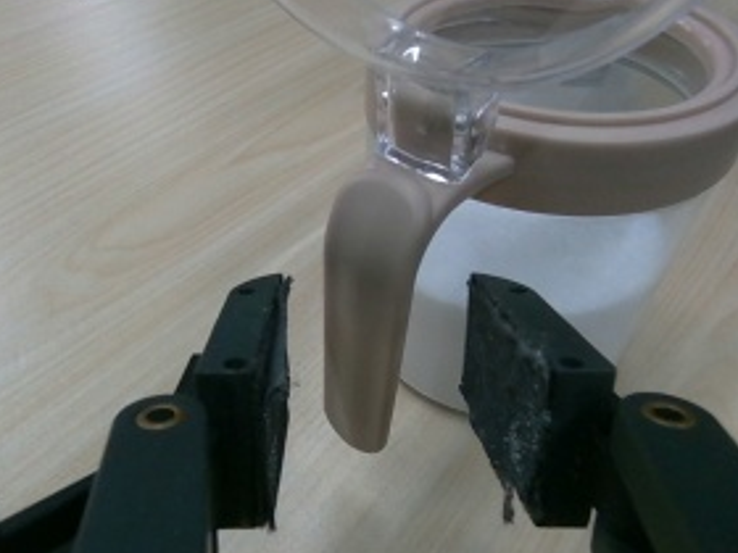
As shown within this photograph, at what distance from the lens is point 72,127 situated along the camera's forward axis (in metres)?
0.274

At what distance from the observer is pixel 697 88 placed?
0.130 meters

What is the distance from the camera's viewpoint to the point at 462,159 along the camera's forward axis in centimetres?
9.4

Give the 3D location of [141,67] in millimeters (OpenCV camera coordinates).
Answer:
(-131, -120, 319)

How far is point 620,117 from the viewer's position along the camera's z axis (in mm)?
98

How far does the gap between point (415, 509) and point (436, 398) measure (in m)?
0.032

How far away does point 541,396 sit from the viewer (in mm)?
77

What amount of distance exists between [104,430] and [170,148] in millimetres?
146

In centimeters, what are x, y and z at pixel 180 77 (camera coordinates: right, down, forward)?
(-10.4, -11.0, 31.0)

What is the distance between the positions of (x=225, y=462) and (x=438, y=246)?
70 millimetres

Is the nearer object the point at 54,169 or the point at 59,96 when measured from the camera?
the point at 54,169

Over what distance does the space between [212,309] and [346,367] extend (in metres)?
0.091

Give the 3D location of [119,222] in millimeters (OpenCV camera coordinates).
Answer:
(-100, -22, 223)

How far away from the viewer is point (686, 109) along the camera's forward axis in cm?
10.0

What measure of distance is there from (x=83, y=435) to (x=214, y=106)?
185 millimetres

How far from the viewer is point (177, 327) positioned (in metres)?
0.186

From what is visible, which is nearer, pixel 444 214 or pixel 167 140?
pixel 444 214

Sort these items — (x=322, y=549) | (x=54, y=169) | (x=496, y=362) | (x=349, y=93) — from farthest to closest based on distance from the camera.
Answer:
1. (x=349, y=93)
2. (x=54, y=169)
3. (x=322, y=549)
4. (x=496, y=362)

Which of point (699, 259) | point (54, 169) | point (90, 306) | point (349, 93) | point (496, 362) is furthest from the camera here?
point (349, 93)

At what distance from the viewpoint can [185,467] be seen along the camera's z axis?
60 mm

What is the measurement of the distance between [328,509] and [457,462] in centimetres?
3.7

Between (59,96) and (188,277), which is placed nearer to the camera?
(188,277)

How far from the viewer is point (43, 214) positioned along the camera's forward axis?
22.6cm
